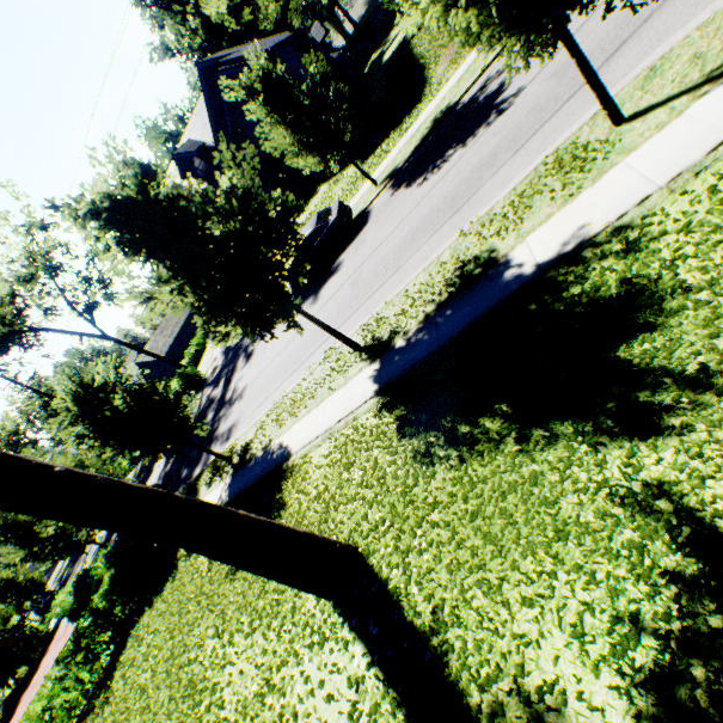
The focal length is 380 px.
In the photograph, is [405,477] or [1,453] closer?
[1,453]

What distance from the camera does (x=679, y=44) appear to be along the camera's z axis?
21.3 feet

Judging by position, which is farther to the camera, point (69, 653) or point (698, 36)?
point (69, 653)

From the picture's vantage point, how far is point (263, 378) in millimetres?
17590

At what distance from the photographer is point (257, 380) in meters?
18.2

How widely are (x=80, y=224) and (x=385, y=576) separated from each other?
8787 millimetres

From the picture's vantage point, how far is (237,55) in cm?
2594

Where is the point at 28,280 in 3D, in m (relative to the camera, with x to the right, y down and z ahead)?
(-27.08, -6.57, 30.95)

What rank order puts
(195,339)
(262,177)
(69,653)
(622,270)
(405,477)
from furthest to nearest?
(195,339)
(262,177)
(69,653)
(405,477)
(622,270)

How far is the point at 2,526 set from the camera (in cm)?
1997

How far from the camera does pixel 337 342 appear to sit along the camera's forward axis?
12447 mm

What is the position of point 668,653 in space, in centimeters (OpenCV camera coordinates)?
(212, 202, 262)

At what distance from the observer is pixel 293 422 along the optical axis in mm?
11711

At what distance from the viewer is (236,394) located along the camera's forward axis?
20347 millimetres

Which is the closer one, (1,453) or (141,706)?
(1,453)

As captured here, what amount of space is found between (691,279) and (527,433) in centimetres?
245

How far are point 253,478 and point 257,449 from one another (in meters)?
1.07

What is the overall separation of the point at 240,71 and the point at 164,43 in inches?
2316

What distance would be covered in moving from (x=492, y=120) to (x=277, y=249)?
7.66m

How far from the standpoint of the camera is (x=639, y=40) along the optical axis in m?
7.59

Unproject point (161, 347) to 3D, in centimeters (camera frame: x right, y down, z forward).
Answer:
(-2391, -168, 4559)

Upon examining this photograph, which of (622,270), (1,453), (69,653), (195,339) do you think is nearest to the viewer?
(1,453)

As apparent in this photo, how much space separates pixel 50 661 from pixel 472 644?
32938 mm
